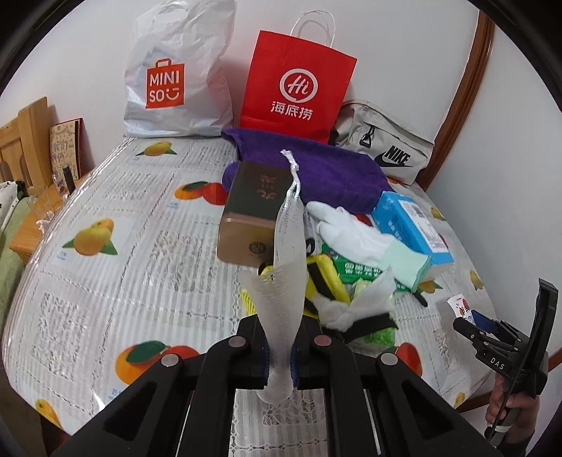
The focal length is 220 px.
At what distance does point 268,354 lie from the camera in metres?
0.07

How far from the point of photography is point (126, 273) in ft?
0.60

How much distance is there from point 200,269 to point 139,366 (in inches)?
4.64

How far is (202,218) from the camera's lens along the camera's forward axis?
0.26 meters

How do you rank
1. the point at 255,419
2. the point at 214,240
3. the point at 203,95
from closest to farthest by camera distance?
1. the point at 255,419
2. the point at 214,240
3. the point at 203,95

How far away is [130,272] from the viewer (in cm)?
18.6

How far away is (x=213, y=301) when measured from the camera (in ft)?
0.64

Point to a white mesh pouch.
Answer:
(286, 267)

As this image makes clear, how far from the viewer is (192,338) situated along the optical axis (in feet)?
0.55

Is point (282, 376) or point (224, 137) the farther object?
point (224, 137)

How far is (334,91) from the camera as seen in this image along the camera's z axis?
1.290 ft

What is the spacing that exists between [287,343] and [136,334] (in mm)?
152

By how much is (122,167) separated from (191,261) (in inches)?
9.93

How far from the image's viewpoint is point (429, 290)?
28.5cm

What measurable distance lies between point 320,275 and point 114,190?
0.32 meters

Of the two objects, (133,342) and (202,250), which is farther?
(202,250)

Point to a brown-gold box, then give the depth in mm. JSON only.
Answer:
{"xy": [253, 214], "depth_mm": 199}

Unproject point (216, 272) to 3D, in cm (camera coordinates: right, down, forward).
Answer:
(-6.3, 3.0, 21.7)

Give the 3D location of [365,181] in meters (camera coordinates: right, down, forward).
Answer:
(0.196, -0.138, 0.438)
